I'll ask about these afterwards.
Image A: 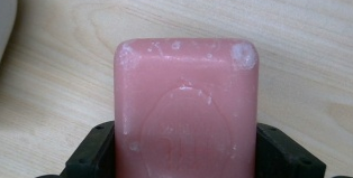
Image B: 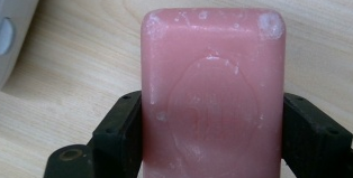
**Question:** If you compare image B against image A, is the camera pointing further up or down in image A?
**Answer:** Up.

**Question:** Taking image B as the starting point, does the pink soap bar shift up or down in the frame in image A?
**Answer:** Down.

